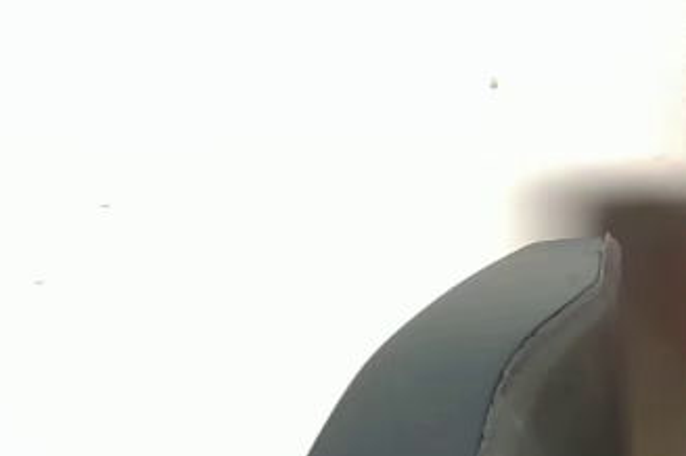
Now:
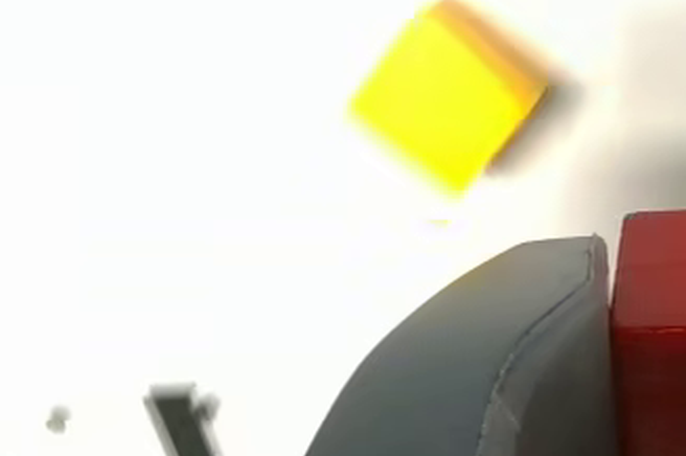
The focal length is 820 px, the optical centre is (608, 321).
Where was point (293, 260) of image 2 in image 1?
out of view
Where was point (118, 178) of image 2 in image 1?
out of view
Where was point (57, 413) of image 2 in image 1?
out of view
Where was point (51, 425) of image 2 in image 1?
out of view
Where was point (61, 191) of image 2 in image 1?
out of view
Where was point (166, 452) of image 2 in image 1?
out of view
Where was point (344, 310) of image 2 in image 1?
out of view
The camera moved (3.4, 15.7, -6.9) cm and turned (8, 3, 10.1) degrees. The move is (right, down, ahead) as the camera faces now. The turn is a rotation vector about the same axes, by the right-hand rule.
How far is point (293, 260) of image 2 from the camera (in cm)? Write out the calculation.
In image 1: out of view, so can't triangulate
Depth ≈ 29.2 cm
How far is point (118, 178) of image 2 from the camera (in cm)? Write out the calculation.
In image 1: out of view, so can't triangulate
Depth ≈ 28.0 cm
